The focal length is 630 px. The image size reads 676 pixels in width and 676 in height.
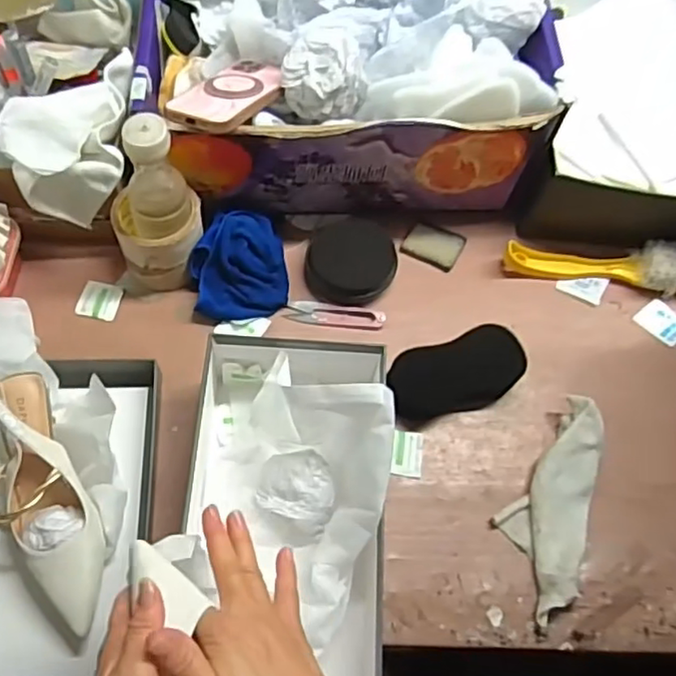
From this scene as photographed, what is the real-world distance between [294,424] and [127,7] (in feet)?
1.737

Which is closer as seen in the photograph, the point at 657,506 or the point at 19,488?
the point at 19,488

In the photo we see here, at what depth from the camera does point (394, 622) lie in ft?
1.767

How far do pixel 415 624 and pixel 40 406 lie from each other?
378mm

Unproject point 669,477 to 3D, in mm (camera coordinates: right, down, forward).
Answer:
(292, 131, 628)

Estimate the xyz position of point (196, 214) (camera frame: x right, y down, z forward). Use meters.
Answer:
(-0.145, -0.121, 0.626)

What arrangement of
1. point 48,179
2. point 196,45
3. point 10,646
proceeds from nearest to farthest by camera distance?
point 10,646 < point 48,179 < point 196,45

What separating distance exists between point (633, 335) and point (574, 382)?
84 mm

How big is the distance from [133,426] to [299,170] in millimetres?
306

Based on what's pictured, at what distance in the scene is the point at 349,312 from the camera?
0.677m

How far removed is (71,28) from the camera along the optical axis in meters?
0.725

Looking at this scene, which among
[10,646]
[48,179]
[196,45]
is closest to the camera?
[10,646]

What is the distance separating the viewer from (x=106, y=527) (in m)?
0.519

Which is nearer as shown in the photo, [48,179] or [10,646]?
[10,646]

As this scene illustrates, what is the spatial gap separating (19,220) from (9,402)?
226 mm

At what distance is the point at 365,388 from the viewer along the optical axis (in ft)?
1.600

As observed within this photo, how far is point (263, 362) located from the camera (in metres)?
0.594

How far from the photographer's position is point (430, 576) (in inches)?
21.94

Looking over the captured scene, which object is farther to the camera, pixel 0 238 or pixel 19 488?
pixel 0 238

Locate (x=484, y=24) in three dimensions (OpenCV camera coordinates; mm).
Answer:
(126, -284, 638)

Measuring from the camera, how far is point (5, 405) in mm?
495

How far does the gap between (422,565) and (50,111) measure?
541 mm

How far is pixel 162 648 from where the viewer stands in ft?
1.086
